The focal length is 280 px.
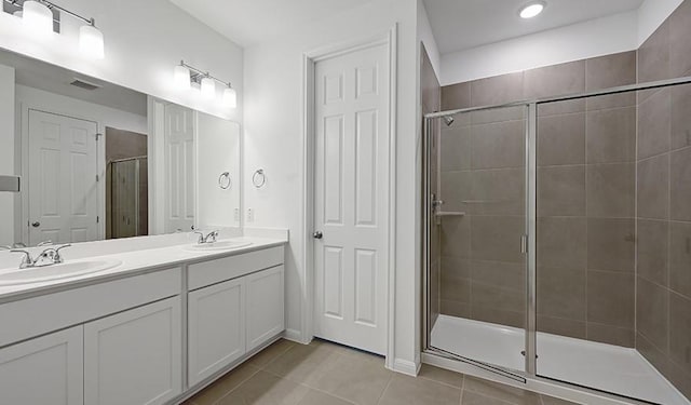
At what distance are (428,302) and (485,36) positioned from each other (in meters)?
2.35

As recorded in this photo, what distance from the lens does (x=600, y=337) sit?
2.23 m

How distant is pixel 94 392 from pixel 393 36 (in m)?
2.56

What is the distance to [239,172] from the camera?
264cm

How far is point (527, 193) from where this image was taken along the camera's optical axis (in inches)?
76.4

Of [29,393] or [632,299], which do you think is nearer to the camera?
[29,393]

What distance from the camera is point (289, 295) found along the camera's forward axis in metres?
2.43

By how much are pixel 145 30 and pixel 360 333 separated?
2660 mm

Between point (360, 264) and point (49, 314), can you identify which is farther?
point (360, 264)

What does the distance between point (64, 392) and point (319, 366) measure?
135cm

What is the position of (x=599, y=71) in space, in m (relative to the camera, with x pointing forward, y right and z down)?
(2.28, 2.05, -1.05)

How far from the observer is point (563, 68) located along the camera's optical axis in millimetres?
2396

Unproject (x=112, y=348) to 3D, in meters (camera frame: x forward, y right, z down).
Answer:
(1.32, -1.08, 0.68)

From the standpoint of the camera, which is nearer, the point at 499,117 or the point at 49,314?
the point at 49,314

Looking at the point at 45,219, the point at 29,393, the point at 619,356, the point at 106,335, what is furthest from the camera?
the point at 619,356

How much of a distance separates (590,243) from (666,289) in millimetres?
512

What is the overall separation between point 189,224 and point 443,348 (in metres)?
2.20

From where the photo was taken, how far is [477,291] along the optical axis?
257cm

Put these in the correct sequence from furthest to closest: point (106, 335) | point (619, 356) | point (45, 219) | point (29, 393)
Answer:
point (619, 356) > point (45, 219) > point (106, 335) > point (29, 393)

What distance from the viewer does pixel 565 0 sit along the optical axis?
206 cm

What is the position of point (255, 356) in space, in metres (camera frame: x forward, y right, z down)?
(2.15, -0.68, 1.17)

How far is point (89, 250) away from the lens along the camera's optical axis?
1.68 m

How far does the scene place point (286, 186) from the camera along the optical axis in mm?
2445
